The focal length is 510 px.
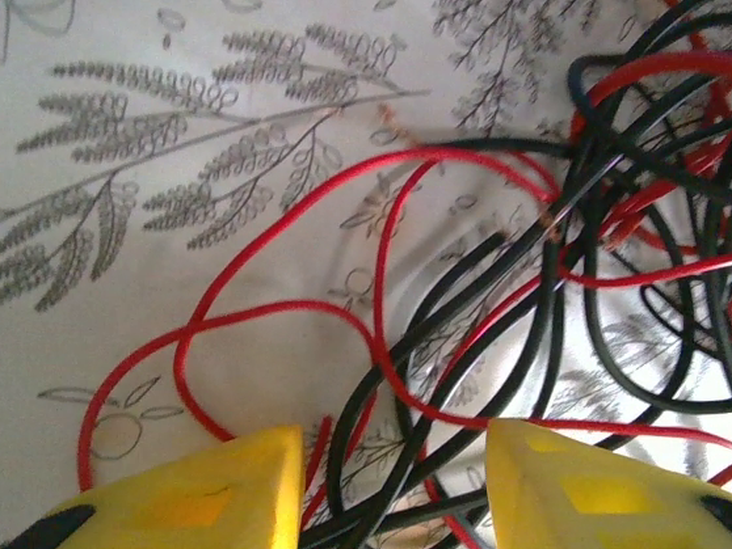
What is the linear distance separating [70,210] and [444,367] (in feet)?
0.26

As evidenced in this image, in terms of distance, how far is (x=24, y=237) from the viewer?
84 mm

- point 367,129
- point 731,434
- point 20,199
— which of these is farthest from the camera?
point 731,434

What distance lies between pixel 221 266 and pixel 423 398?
2.04 inches

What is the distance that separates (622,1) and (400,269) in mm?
93

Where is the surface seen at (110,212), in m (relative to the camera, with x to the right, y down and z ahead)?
(-0.044, -0.011, 0.088)

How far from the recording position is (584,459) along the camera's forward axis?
0.07 m

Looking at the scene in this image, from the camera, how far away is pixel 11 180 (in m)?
0.08

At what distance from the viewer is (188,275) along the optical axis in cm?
9.4

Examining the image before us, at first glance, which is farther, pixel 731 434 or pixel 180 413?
pixel 731 434

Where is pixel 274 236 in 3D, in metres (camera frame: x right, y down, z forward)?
(-0.017, -0.007, 0.099)

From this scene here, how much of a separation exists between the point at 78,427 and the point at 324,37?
0.276ft

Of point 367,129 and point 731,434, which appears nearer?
point 367,129

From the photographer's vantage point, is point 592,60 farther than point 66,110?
Yes

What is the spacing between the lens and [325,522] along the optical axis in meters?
0.10

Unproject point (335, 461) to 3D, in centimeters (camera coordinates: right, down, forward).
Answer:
(-0.6, 3.7, 10.2)

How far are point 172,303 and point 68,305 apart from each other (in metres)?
0.02

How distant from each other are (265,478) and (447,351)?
5.3cm

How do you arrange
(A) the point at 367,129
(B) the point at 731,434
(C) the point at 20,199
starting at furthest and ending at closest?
(B) the point at 731,434 > (A) the point at 367,129 > (C) the point at 20,199

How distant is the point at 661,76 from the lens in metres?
0.13

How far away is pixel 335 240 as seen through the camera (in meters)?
0.10

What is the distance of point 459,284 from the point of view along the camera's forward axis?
0.11 m

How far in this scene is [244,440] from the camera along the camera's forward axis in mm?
85
